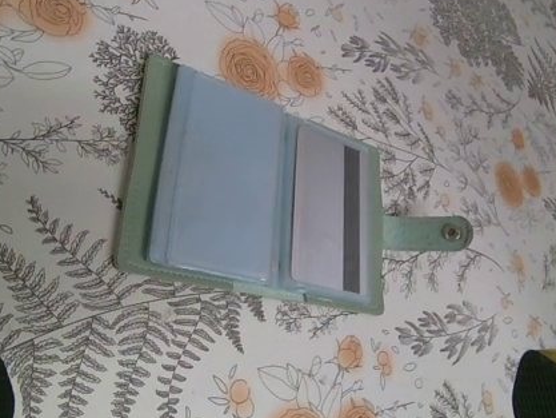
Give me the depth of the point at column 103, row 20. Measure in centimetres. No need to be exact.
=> The depth is 23 centimetres.
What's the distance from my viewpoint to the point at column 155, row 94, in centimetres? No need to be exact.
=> Estimated at 24 centimetres.
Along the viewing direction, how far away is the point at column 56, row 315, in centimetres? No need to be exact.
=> Close to 19 centimetres.
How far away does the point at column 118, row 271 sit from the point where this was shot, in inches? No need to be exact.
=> It's about 8 inches away.
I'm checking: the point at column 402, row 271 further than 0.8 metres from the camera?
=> no
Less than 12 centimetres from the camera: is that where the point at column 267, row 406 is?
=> no
